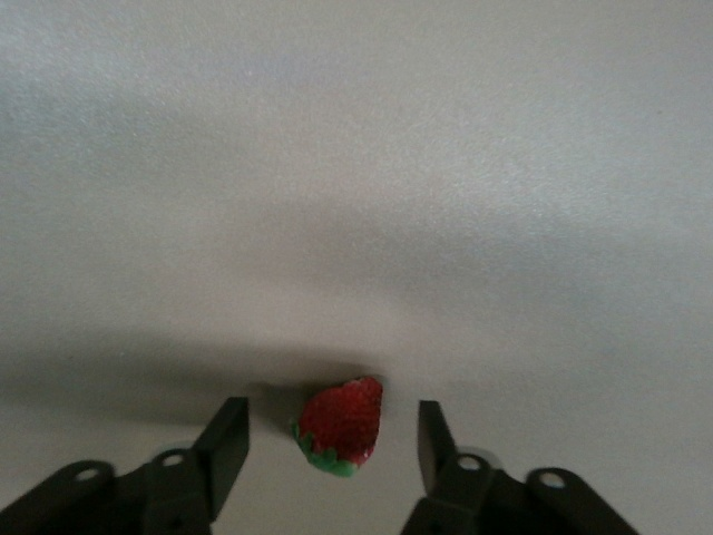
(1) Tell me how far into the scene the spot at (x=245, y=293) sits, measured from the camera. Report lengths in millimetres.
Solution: Around 155 millimetres.
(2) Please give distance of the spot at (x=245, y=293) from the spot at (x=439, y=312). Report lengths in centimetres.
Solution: Around 7.4 centimetres.
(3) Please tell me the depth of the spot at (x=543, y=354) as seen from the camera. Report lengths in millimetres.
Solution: Around 182 millimetres.
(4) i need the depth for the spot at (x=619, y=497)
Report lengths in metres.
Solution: Around 0.208 metres.
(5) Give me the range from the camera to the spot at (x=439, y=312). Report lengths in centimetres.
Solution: Around 16.9 centimetres.
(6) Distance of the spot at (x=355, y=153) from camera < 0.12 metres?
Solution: No.
